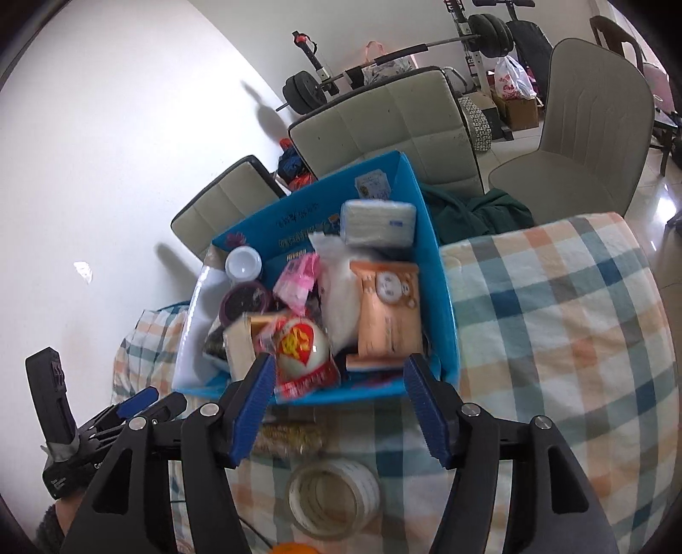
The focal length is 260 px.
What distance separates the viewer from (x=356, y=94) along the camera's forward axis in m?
0.461

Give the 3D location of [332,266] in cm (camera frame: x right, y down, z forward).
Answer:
(-0.6, -1.9, 24.7)

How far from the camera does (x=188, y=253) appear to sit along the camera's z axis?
91.0 cm

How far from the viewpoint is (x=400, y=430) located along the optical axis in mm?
235

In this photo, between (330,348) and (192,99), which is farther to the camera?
(192,99)

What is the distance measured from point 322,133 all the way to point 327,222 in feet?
1.038

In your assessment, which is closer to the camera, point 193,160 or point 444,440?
point 444,440

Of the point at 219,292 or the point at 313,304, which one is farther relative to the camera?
the point at 219,292

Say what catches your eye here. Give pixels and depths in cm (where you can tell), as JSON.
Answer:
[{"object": "clear tape roll", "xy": [333, 499]}, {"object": "white tissue pack", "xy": [380, 224], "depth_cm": 22.7}, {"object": "orange cartoon pouch", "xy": [390, 315], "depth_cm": 19.1}, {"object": "red-and-white snack bag", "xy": [301, 354], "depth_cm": 20.0}]

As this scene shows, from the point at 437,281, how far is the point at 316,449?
20.9 cm

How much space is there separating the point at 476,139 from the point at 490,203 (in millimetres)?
965

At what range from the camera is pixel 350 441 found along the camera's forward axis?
25.2 centimetres

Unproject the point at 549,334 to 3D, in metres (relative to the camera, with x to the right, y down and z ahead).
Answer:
(0.213, 0.048, 0.199)

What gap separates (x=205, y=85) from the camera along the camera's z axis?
102.0 cm

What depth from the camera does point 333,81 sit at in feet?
4.187

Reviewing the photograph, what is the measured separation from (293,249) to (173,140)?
1010mm

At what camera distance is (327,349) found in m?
0.209

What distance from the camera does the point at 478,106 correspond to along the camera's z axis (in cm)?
114.8
